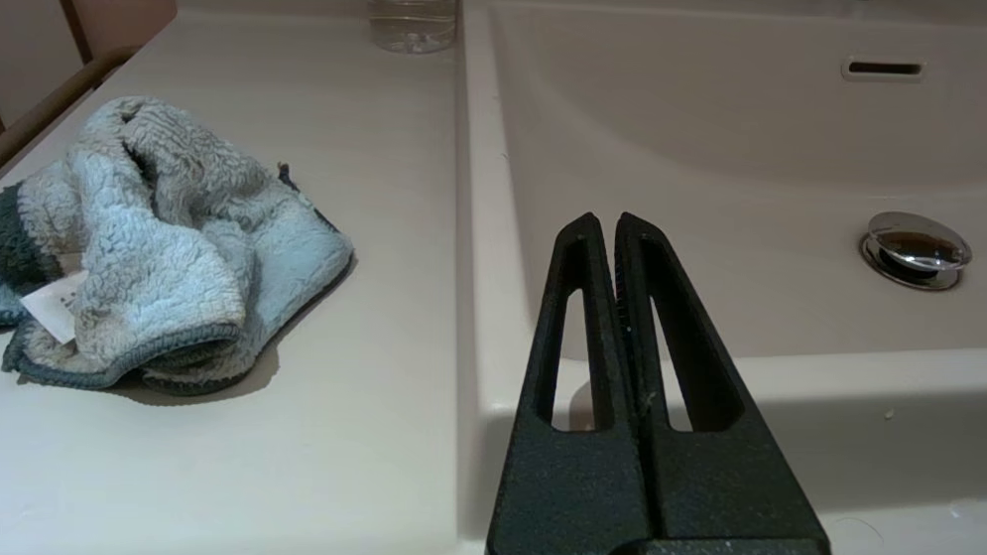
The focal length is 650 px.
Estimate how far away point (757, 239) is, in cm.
42.1
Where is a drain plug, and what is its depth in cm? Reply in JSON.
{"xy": [914, 249], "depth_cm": 41.1}
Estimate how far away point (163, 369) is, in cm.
21.5
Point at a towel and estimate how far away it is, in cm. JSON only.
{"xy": [208, 249], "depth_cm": 21.4}
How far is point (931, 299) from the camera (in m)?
0.392
